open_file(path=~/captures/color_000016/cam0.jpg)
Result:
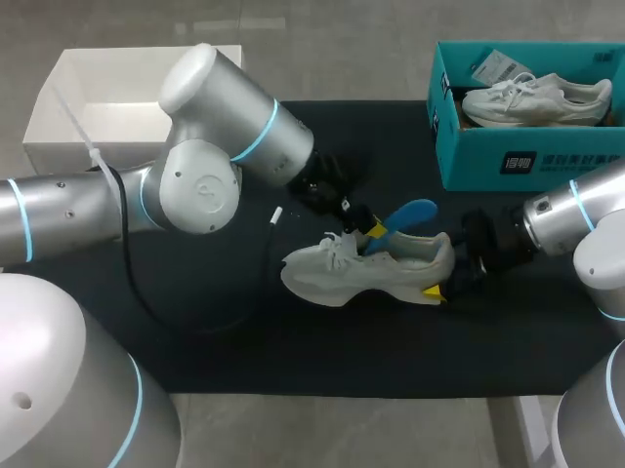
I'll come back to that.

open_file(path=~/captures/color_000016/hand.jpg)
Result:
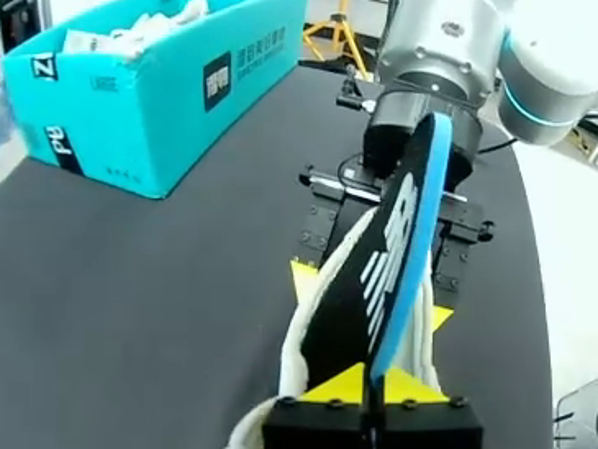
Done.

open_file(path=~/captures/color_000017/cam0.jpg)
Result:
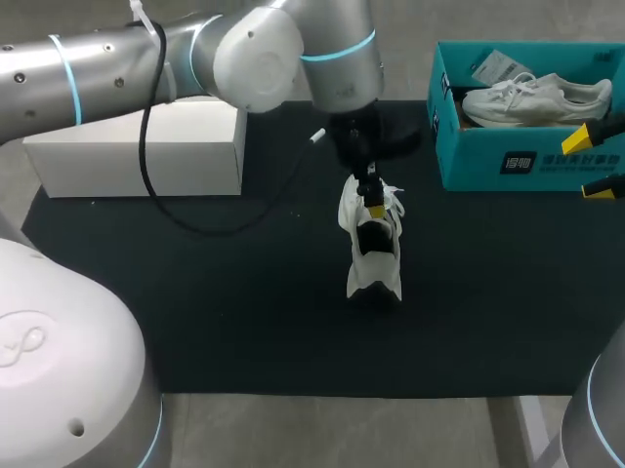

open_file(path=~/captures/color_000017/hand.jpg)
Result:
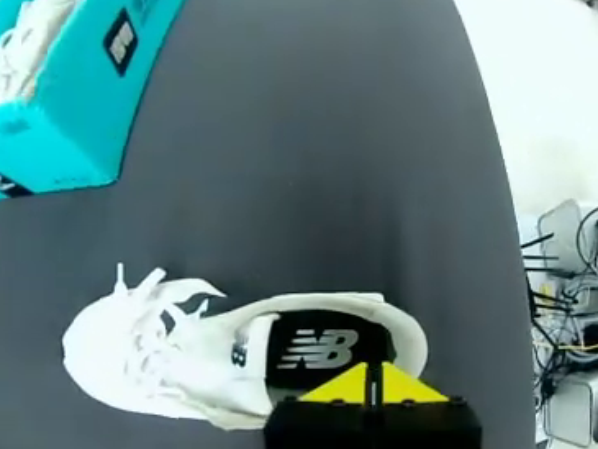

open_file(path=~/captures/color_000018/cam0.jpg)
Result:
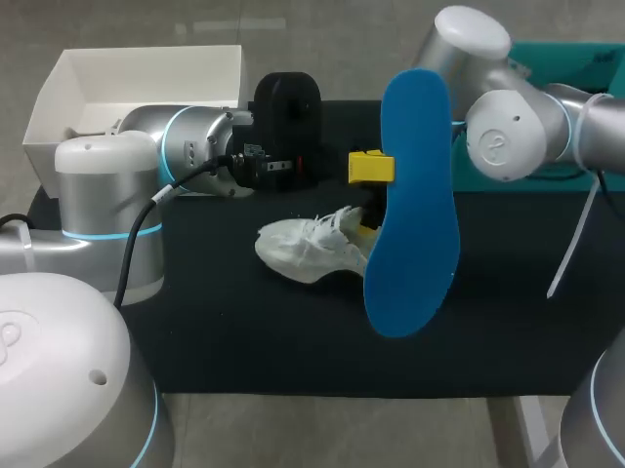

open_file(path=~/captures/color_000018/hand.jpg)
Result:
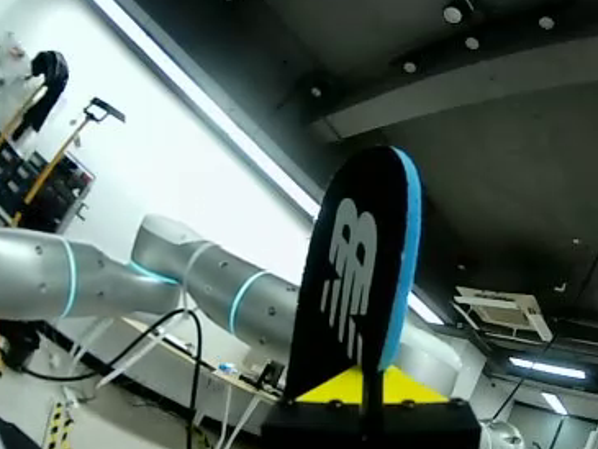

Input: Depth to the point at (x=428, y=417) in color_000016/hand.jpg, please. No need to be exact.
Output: approx. 3 inches
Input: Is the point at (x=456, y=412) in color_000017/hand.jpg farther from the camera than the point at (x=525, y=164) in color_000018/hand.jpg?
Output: nope
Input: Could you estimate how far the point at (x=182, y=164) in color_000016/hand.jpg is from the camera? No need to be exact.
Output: approx. 14 inches
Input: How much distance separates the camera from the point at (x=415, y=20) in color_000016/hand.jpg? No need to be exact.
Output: approx. 9 inches
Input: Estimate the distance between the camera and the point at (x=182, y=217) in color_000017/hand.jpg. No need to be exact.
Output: approx. 12 inches
